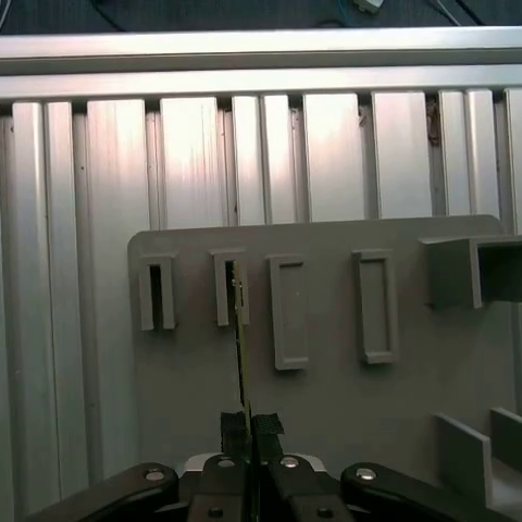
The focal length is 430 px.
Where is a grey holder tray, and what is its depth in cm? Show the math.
Position in the image: (378, 326)
Endpoints: (136, 378), (513, 360)
Apparent size = √((513 − 136)² + (378 − 360)²) = 377 px
Real size ≈ 20.7 cm
Distance = focal length × real size / apparent size = 430 × 20.7 / 377 = 23.6 cm
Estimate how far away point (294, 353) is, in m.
0.222
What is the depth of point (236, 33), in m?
0.239
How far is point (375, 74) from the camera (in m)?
0.243
